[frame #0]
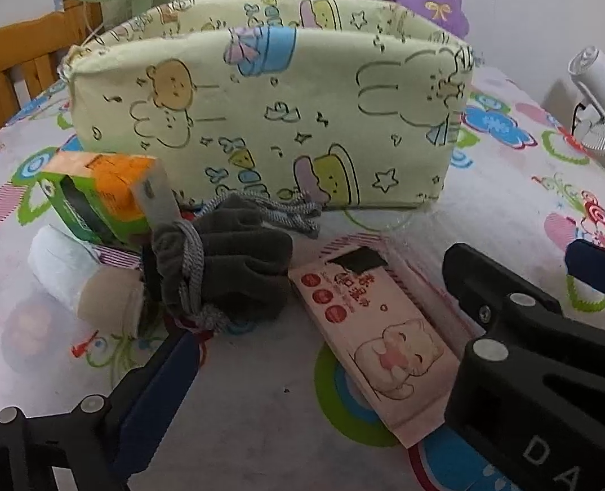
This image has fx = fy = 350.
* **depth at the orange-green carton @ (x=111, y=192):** 5.0 inches
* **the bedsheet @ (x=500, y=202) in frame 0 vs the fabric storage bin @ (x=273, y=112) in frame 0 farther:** The bedsheet
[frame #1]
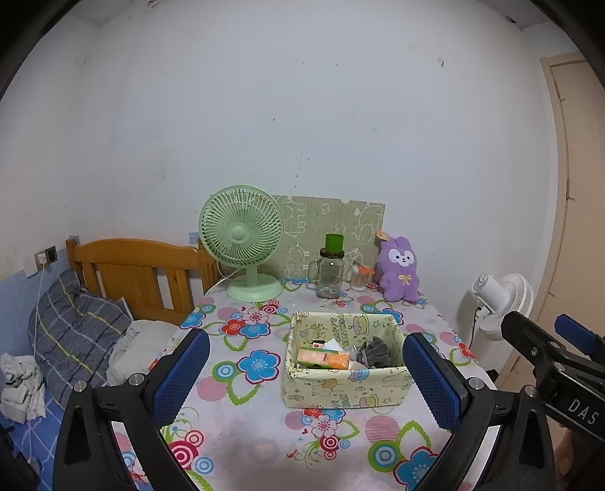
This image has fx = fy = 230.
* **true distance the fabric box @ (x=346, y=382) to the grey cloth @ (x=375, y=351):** 3.4 inches
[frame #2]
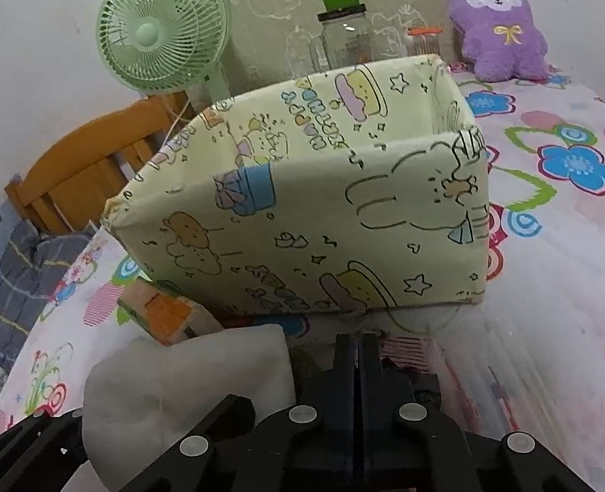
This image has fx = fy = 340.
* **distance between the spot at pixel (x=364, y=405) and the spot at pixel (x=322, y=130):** 9.0 inches
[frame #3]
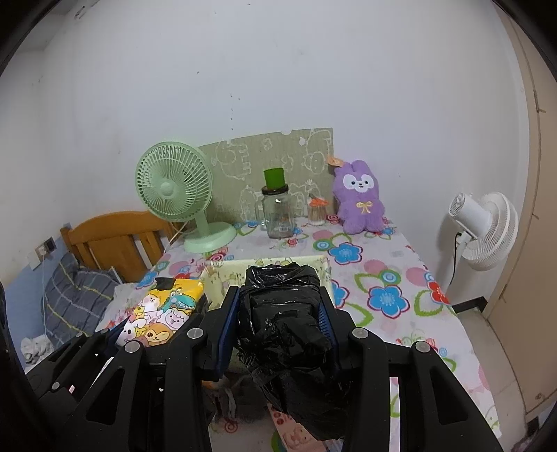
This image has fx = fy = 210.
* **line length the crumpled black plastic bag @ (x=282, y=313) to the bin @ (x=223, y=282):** 11.6 inches
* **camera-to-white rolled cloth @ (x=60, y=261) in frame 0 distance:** 5.6 inches
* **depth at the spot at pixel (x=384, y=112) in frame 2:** 9.6 inches
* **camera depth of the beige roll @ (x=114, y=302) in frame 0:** 5.1 inches
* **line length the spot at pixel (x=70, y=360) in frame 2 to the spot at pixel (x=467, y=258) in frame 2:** 12.9 inches
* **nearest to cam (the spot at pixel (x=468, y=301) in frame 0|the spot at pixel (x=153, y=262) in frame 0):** The spot at pixel (x=468, y=301) in frame 0
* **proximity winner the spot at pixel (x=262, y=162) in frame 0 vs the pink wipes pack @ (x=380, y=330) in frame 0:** The pink wipes pack @ (x=380, y=330) in frame 0
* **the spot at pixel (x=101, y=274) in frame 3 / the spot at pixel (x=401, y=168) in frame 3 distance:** 53.6 inches
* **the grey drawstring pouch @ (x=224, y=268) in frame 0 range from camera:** 5.0 inches
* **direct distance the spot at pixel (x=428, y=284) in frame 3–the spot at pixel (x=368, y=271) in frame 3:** 5.4 inches
